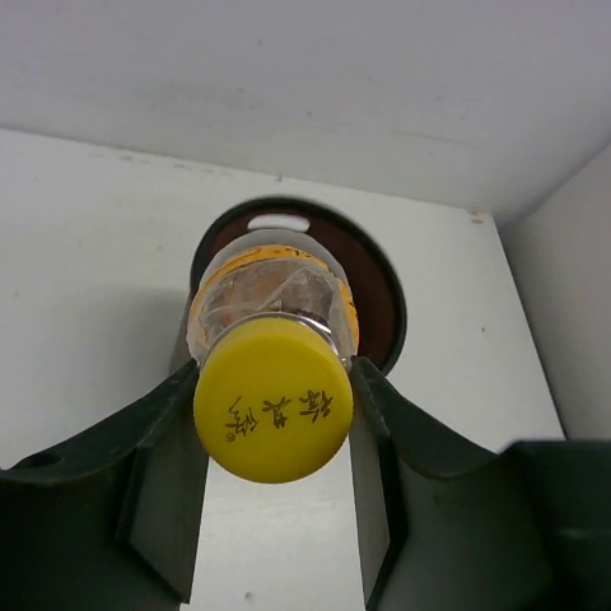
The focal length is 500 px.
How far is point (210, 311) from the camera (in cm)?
13.8
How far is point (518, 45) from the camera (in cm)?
61.3
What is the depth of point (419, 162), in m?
0.792
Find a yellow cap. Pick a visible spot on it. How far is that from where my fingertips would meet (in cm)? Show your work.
Where the fingertips would meet: pixel (280, 367), depth ≈ 14.9 cm
Yellow cap: pixel (273, 393), depth ≈ 9.8 cm
Ahead = object depth - fingertip depth = 9.8 - 14.9 = -5.1 cm
Right of the fingertips ≈ 0.1 cm
Down from the fingertips ≈ 0.0 cm
Total distance = sqrt(ahead^2 + right^2 + down^2) = sqrt((-5.1)^2 + 0.1^2 + 0.0^2) = 5.1 cm
